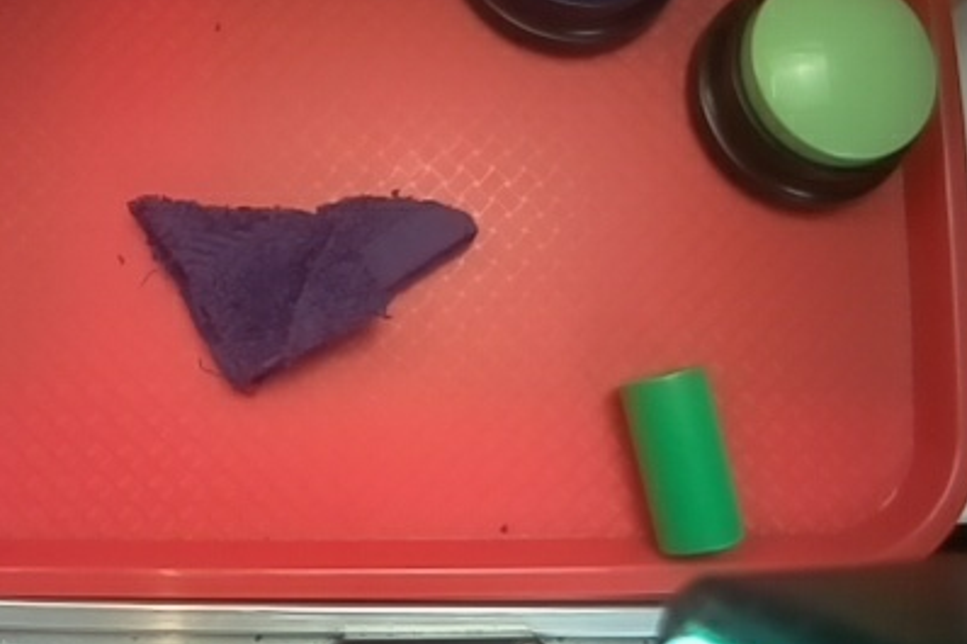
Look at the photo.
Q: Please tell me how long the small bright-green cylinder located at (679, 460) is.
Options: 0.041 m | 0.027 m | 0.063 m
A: 0.063 m
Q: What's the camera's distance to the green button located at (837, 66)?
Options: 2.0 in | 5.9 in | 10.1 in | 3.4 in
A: 10.1 in
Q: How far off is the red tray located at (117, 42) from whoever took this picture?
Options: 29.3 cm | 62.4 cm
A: 29.3 cm
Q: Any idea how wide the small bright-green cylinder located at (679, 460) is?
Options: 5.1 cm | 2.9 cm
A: 2.9 cm
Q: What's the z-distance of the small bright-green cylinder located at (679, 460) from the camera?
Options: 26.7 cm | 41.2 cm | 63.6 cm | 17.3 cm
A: 26.7 cm
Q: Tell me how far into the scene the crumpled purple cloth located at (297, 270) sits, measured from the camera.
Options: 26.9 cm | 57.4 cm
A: 26.9 cm
